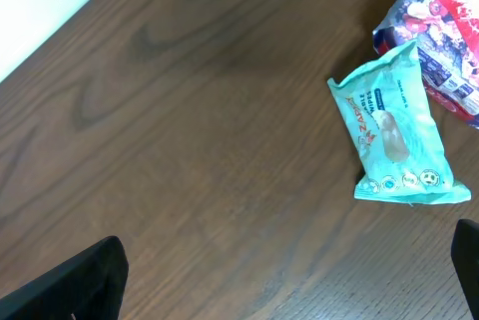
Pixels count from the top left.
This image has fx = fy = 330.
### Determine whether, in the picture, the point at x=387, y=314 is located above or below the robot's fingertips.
Below.

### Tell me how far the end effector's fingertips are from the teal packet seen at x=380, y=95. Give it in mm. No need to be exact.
Approximately 187 mm.

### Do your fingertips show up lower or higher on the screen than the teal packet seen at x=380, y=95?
Lower.

